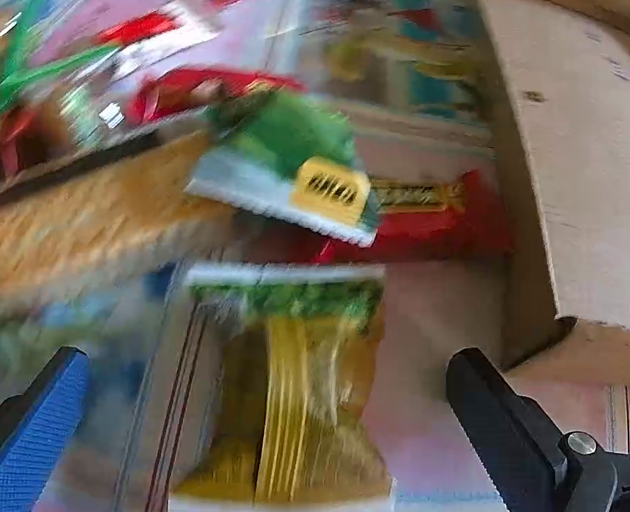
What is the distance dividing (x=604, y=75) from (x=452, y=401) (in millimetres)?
226

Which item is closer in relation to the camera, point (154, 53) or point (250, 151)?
point (250, 151)

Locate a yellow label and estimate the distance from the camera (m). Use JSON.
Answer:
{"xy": [334, 193], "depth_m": 0.111}

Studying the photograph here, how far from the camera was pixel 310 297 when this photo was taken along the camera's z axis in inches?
4.17

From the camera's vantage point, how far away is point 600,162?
0.164m

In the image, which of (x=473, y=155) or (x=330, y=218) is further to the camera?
(x=473, y=155)

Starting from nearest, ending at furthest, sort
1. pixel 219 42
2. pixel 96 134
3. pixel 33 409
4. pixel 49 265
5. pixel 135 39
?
1. pixel 33 409
2. pixel 49 265
3. pixel 96 134
4. pixel 135 39
5. pixel 219 42

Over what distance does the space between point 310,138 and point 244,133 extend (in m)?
0.018

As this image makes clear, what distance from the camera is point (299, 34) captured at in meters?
0.197

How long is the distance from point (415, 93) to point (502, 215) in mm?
78

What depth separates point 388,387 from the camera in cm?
11.6

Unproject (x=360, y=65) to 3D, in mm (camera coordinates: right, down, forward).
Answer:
(23, -89, 187)

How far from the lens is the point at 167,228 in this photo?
0.372 feet

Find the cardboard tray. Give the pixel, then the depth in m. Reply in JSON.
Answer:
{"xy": [624, 164], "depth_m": 0.165}

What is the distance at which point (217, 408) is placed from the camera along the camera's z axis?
0.355 feet

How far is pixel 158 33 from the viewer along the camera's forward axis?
169 mm

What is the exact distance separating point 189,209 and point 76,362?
5.3 cm

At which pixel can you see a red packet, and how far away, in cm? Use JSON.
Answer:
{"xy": [435, 212], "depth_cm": 12.7}

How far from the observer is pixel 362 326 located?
0.107 m

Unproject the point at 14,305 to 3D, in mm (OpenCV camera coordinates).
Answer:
(-88, 16, 103)
